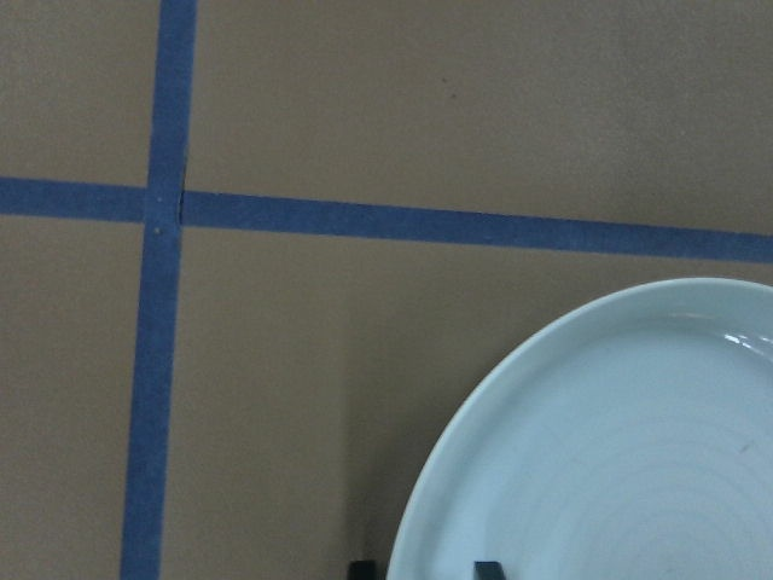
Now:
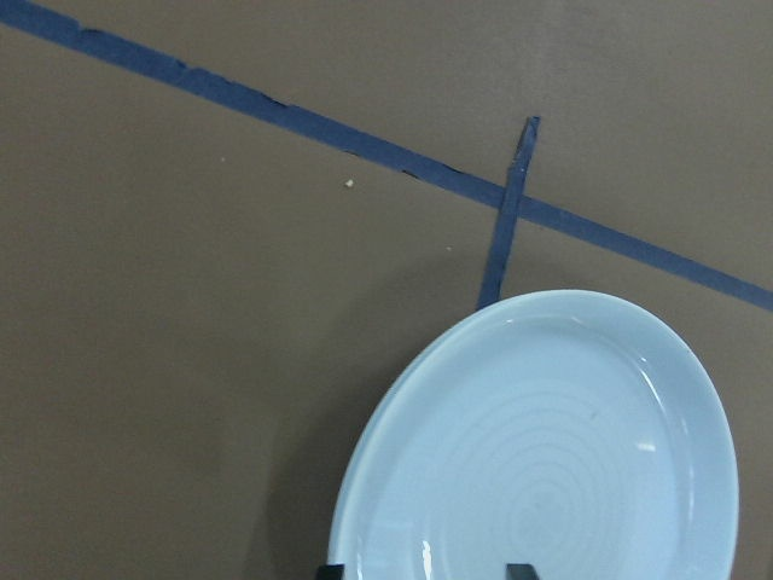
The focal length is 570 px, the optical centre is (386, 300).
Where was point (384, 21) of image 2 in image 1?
out of view
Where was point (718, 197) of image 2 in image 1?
out of view
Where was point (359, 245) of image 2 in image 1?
out of view
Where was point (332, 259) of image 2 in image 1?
out of view
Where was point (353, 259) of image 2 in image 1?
out of view
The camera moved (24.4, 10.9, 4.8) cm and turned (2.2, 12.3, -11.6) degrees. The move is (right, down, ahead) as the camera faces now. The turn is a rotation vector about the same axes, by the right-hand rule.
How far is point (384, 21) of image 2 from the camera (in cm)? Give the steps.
Match in image 1: out of view, so can't triangulate
Depth by eye ≈ 20.8 cm
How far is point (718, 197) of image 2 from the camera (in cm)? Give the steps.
Match in image 1: out of view, so can't triangulate
Depth by eye ≈ 27.1 cm
